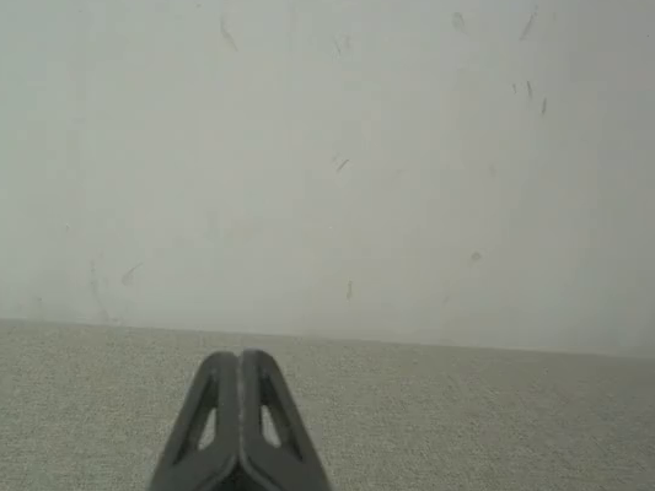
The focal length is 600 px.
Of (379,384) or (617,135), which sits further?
(617,135)

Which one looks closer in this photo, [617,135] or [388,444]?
[388,444]

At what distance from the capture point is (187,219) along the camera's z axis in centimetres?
59.4

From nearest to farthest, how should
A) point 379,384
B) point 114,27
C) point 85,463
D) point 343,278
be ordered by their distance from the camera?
1. point 85,463
2. point 379,384
3. point 114,27
4. point 343,278

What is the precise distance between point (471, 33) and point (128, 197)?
0.346 m

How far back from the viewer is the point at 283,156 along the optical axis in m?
0.585

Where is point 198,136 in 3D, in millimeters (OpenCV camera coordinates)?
(-121, -101, 568)

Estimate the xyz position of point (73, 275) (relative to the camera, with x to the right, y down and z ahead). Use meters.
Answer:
(-0.262, 0.030, 0.599)

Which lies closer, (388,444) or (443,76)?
(388,444)

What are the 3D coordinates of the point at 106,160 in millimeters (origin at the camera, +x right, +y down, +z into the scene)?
(-209, -81, 563)

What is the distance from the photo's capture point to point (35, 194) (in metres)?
0.566

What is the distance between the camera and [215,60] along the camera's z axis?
548mm

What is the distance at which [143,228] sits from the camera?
59.1cm

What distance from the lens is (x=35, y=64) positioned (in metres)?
0.526

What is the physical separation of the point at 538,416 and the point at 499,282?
265 mm

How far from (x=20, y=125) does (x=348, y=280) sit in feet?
1.151

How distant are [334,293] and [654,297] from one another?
0.349 meters

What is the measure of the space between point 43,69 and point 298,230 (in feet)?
0.901

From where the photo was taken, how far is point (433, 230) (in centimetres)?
63.0

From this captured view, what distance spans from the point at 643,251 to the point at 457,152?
0.235 metres

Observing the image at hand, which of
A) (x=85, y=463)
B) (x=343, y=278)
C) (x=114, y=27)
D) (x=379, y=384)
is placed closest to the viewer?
(x=85, y=463)

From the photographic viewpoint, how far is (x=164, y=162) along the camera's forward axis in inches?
22.50

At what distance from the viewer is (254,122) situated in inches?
22.50
